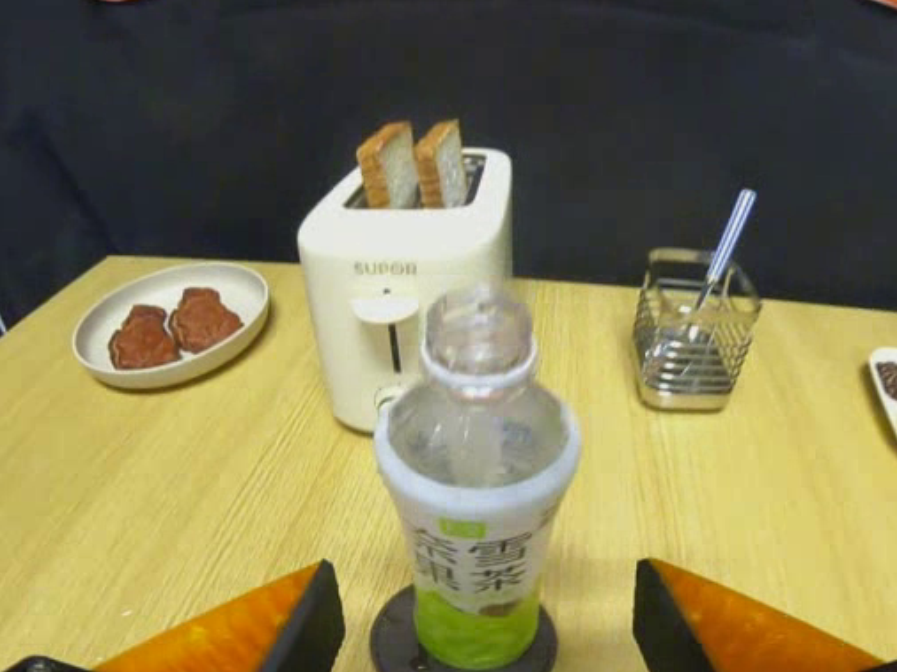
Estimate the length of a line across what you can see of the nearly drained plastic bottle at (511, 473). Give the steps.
True size ≈ 4.9 cm
Edges: (393, 499), (578, 460)
Size in the image = sqrt((578 - 393)^2 + (499 - 460)^2) = 189 px
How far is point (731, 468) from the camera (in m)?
0.347
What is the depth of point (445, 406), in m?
0.138
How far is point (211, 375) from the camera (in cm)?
42.7
